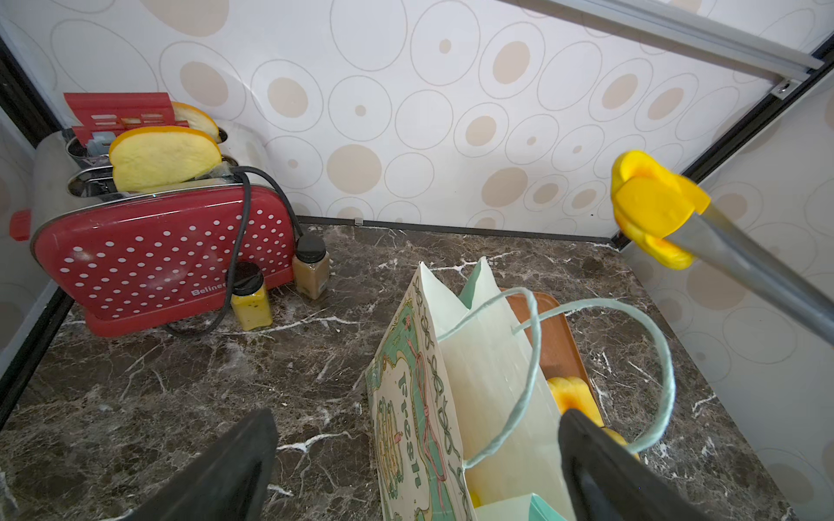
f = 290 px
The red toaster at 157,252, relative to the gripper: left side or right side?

left

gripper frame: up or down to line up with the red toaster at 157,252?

down

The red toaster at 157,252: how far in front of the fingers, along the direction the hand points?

0.236 meters

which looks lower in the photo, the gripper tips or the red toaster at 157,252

the gripper tips

